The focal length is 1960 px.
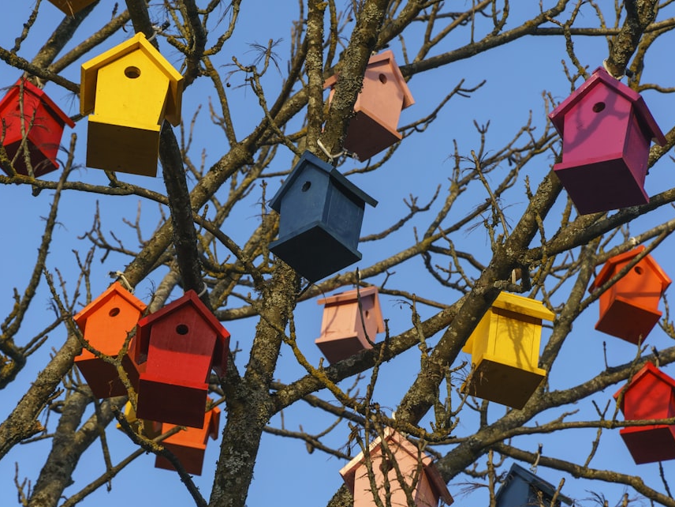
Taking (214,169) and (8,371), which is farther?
(214,169)

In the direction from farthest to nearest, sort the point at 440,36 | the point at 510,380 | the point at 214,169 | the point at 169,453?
the point at 440,36, the point at 214,169, the point at 510,380, the point at 169,453

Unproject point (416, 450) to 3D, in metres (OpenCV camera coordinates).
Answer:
(0.37, 0.91, 9.04)

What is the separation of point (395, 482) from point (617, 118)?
6.83ft

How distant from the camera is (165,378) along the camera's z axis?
7.61m

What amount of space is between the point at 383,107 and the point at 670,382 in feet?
7.31

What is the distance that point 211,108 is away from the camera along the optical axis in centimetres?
1692

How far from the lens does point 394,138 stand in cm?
1090

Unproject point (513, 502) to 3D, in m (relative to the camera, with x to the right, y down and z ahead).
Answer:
(1.00, 1.42, 11.17)

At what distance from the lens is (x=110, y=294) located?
9183 mm

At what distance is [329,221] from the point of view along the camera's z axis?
300 inches

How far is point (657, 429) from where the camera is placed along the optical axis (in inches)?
424

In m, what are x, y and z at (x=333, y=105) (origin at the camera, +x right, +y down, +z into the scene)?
(-0.02, -0.71, 9.44)

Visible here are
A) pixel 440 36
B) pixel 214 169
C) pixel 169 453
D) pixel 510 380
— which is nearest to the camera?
pixel 169 453

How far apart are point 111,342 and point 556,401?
3495 millimetres

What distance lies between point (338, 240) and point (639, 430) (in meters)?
3.74

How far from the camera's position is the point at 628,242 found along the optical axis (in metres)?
12.6

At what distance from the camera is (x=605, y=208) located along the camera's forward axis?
8.19 meters

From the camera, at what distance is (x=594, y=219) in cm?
950

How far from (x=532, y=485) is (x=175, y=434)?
203 centimetres

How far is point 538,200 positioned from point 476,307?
61 cm

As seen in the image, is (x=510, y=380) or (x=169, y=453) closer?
(x=169, y=453)
